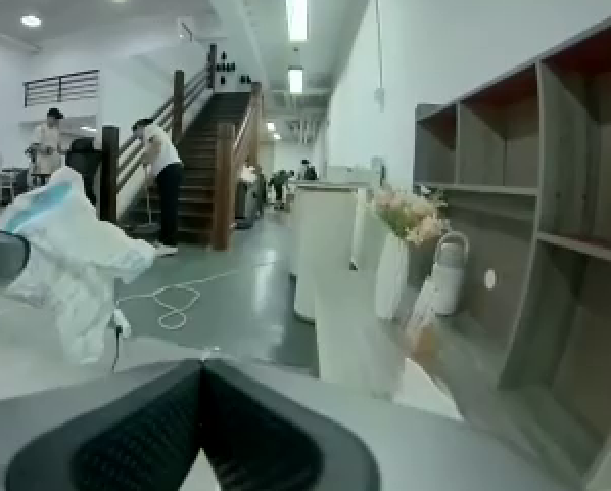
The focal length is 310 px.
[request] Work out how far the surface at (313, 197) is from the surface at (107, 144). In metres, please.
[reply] About 2.502m, straight-line.
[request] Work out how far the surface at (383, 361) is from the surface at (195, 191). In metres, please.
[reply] About 3.290m, straight-line.
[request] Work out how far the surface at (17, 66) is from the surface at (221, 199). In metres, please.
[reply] About 5.124m, straight-line.
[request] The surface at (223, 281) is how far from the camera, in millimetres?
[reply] It's about 2167mm away.
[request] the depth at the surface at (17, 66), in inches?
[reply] The depth is 135.9in.
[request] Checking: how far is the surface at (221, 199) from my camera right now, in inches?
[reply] The camera is 118.2in from the surface at (221, 199).
